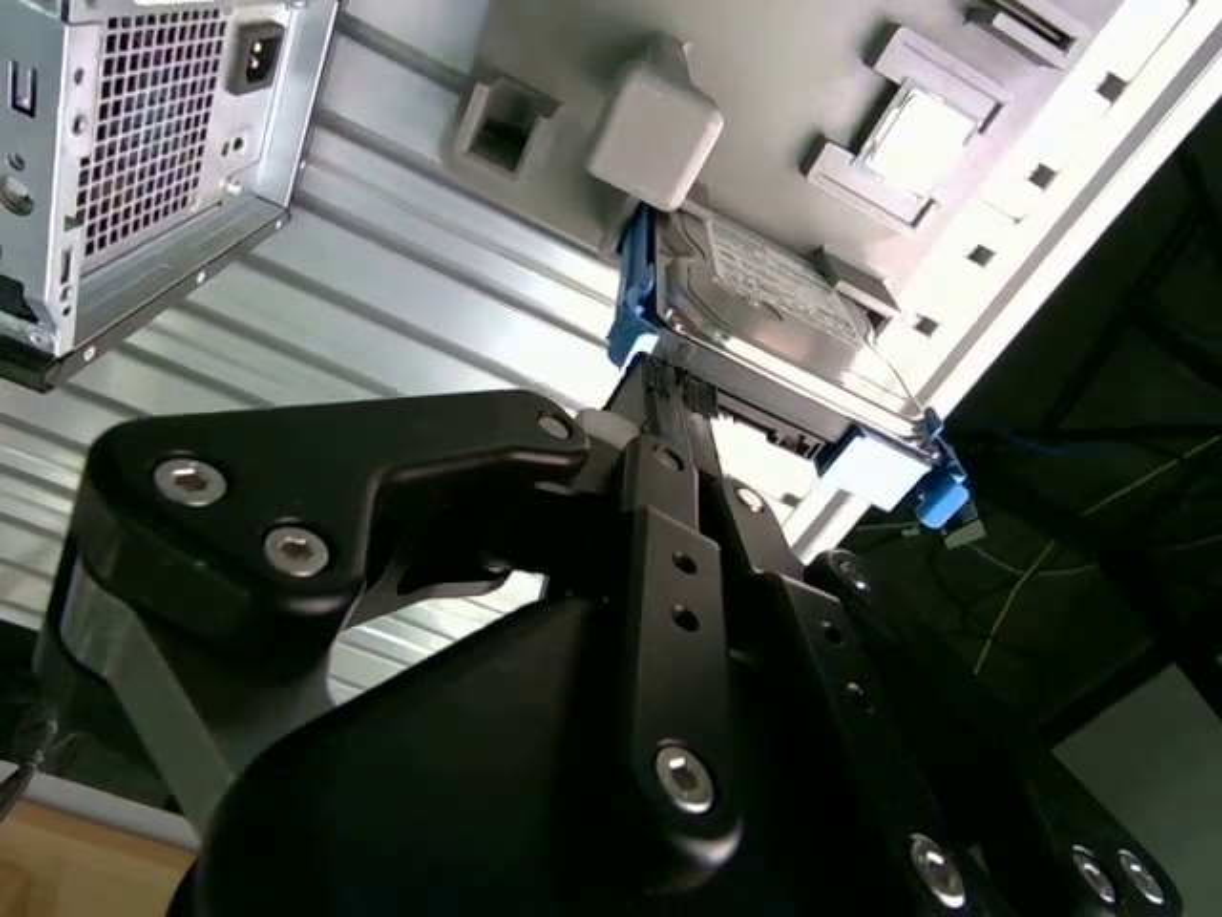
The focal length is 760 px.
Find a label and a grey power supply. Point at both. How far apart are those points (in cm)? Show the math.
Label: pixel (757, 272), depth ≈ 28.0 cm
Grey power supply: pixel (155, 119), depth ≈ 23.5 cm
Gap across the image ≈ 20.1 cm
Depth gap = 28.0 - 23.5 = 4.5 cm
Total distance = √(gap across the image² + depth gap²) = √(20.1² + 4.5²) = 20.6 cm
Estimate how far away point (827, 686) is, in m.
0.083
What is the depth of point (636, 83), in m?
0.185
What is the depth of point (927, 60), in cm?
29.2
